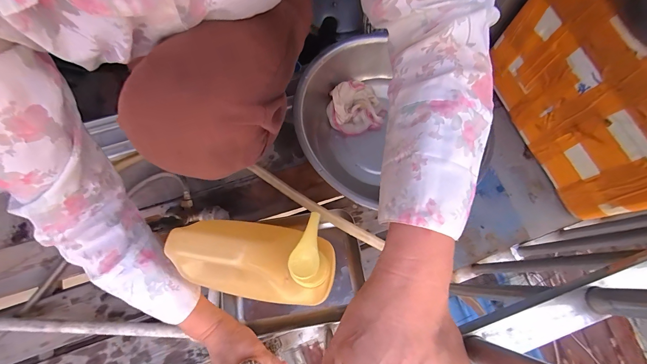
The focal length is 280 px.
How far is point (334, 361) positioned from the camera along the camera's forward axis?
0.18m

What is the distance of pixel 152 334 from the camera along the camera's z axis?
48.1cm

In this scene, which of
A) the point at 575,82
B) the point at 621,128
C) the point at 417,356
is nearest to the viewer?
the point at 417,356

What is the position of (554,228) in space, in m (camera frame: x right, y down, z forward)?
(0.481, 0.097, 0.576)

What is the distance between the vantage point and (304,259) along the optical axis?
243 mm

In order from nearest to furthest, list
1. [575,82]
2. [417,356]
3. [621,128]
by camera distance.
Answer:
[417,356]
[621,128]
[575,82]

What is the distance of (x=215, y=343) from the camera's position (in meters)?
0.37

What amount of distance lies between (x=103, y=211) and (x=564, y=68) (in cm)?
77.0

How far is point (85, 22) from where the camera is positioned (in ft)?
0.68

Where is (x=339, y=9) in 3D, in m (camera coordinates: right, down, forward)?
(0.047, -0.516, 0.824)

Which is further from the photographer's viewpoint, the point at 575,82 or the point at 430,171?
the point at 575,82

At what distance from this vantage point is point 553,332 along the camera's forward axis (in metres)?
0.20

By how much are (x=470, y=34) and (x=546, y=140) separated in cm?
51.1

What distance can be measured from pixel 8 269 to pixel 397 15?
2.632 feet

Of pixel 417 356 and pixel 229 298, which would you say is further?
pixel 229 298

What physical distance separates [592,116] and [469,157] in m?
0.48

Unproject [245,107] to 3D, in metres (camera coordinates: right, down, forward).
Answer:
(-0.065, -0.062, 0.230)

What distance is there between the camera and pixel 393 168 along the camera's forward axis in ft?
0.73

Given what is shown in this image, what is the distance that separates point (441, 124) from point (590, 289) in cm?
17.3

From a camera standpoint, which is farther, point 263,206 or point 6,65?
point 263,206

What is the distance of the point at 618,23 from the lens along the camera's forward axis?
0.41 m

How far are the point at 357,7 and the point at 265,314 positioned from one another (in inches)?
32.09

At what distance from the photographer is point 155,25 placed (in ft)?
0.78
